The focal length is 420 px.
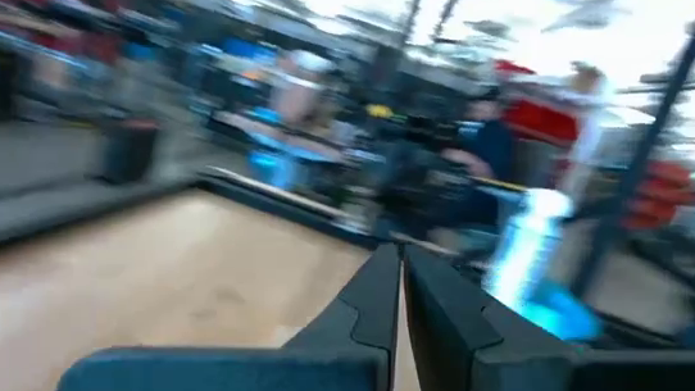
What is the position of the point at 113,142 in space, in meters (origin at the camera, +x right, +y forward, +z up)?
(-1.530, 2.745, 0.345)

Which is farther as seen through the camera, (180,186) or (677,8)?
(677,8)

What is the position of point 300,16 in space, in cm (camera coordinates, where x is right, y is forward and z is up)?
(-49.6, 440.6, 191.1)

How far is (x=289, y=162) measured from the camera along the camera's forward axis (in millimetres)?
2406

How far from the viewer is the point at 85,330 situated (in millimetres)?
383

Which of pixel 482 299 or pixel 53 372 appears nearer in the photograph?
pixel 482 299

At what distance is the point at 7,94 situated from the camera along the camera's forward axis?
3007 mm

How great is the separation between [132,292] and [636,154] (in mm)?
770

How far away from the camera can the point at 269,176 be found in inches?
100.71

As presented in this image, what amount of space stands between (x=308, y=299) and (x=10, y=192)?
2.367 metres

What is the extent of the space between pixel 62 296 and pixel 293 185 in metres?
2.035

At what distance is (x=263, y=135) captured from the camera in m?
2.386

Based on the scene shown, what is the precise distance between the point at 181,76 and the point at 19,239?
445.6 centimetres

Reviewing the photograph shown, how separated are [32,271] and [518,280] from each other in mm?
623

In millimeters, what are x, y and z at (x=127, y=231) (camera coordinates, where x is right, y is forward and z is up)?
(-307, 587, -50)

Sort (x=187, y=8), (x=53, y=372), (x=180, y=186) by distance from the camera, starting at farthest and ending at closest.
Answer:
1. (x=187, y=8)
2. (x=180, y=186)
3. (x=53, y=372)

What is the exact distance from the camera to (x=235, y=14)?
4.445m

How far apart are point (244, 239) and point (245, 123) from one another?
1867mm

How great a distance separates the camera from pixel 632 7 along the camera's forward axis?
353.4cm

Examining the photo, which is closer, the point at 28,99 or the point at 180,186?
the point at 180,186

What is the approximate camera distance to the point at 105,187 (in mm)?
2612

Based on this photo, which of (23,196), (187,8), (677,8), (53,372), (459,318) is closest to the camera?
(459,318)

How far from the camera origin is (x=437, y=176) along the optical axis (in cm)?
62.5
